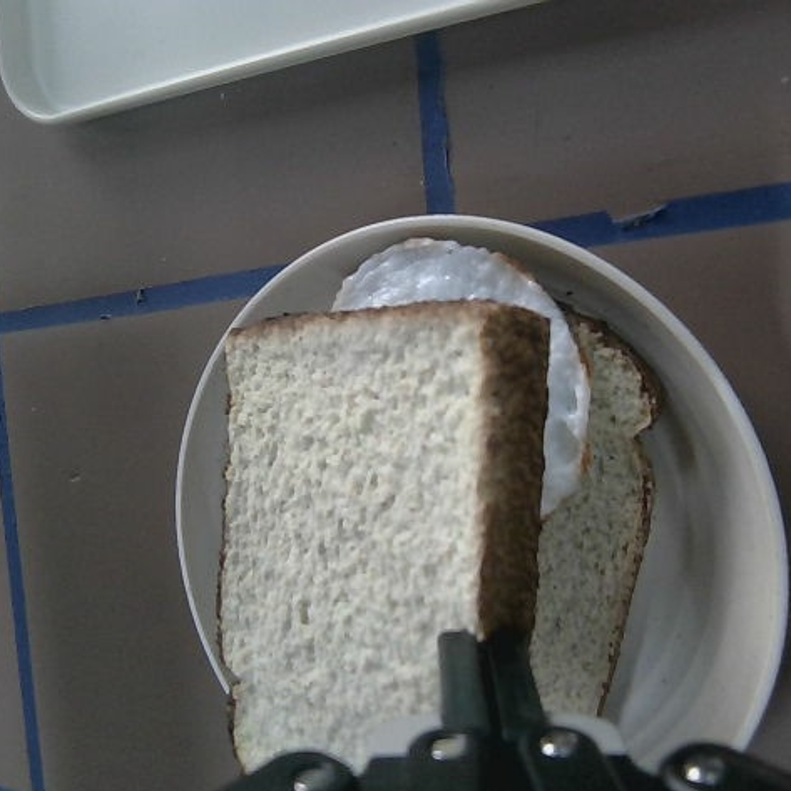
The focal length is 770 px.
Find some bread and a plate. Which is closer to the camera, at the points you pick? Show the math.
Bread: at (383, 472), depth ≈ 16.8 cm
Plate: at (704, 639), depth ≈ 21.1 cm
Comparison: 16.8 < 21.1
Answer: bread
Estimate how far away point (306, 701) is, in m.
0.175
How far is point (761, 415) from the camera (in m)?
0.210
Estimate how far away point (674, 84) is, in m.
0.214
